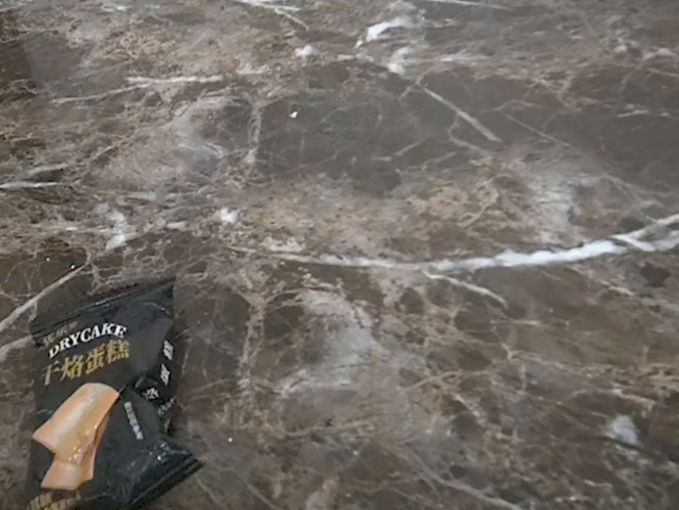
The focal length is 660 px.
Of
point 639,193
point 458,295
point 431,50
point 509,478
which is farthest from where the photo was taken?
point 431,50

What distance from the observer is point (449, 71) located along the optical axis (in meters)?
0.313

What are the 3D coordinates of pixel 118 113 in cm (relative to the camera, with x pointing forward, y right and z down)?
(29.4, -10.3, -6.2)

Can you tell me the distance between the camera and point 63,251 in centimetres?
24.1

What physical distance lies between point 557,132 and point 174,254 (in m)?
0.154

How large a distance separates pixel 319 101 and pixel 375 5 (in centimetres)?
7.6

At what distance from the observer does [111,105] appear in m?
0.298

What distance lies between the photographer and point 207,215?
254 mm

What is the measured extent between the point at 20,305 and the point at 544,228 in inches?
7.36

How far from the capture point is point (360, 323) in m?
0.226

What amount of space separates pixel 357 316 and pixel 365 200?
51 millimetres

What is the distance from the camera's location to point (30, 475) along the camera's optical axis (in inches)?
6.64

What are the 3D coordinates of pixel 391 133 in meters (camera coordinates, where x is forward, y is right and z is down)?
(0.286, 0.018, -0.046)

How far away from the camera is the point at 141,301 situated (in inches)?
8.01

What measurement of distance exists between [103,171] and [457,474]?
174 mm

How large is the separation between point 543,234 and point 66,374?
0.546 feet

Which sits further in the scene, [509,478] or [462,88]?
[462,88]

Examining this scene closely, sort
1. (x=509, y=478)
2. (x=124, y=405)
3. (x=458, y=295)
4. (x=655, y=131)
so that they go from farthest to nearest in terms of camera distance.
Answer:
(x=655, y=131) → (x=458, y=295) → (x=509, y=478) → (x=124, y=405)

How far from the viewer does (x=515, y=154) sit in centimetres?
27.9

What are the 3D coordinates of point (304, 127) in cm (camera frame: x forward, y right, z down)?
(28.8, -1.7, -5.1)

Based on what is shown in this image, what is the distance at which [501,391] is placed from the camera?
0.703 feet

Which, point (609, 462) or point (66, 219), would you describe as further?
point (66, 219)

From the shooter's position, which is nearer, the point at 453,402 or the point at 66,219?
the point at 453,402
